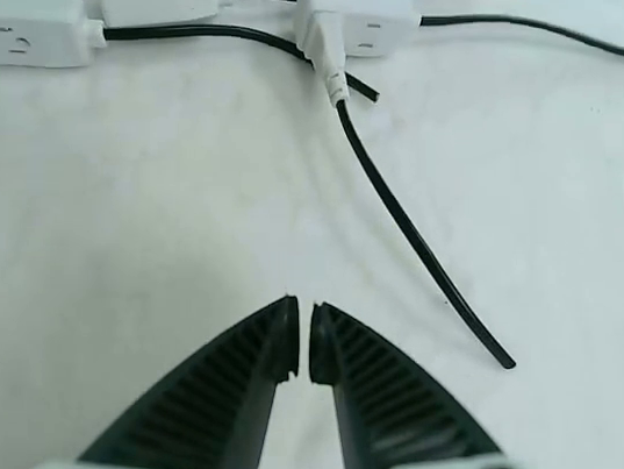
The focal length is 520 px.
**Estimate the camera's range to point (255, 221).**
~0.226 m.

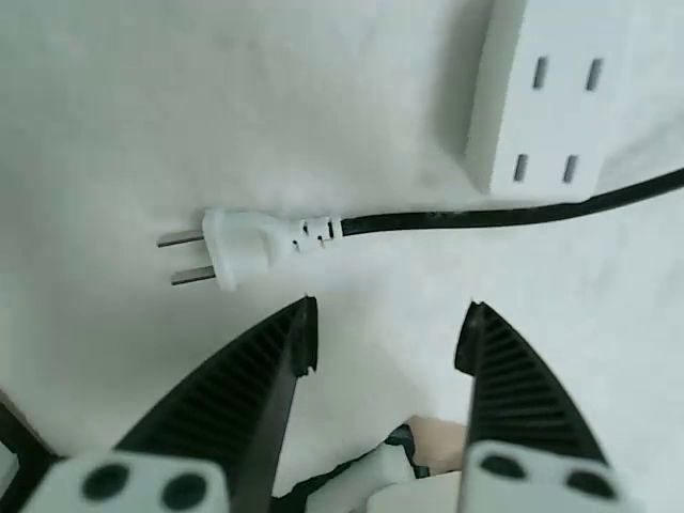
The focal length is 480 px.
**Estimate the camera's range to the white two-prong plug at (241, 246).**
~0.149 m.

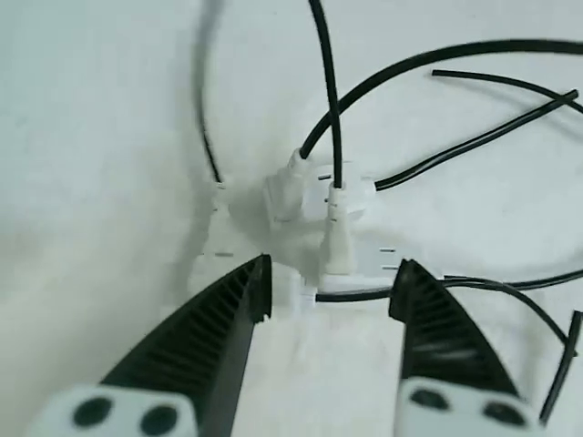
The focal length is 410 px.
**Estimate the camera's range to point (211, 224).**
~0.217 m.

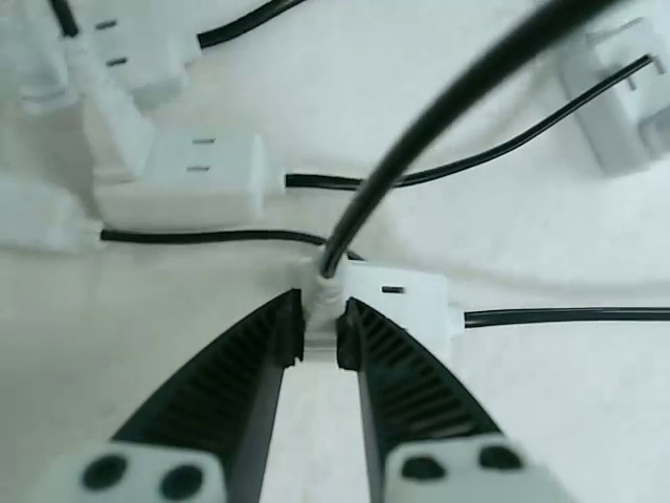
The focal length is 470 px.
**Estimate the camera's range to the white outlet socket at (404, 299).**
~0.161 m.

